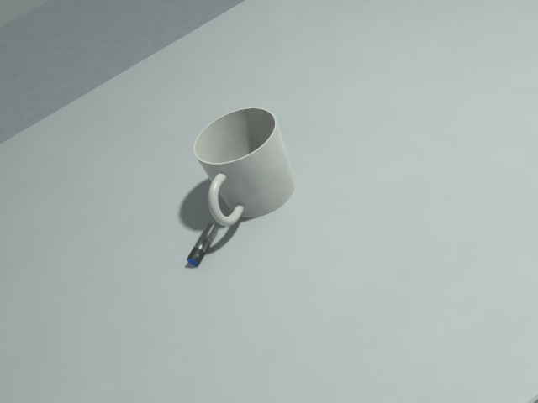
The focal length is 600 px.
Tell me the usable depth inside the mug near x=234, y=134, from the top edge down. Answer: 8.4 centimetres
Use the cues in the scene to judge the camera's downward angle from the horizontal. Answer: 39°
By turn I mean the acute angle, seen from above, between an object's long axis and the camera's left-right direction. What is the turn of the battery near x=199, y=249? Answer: 67°
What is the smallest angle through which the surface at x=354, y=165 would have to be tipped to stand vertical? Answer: 90°
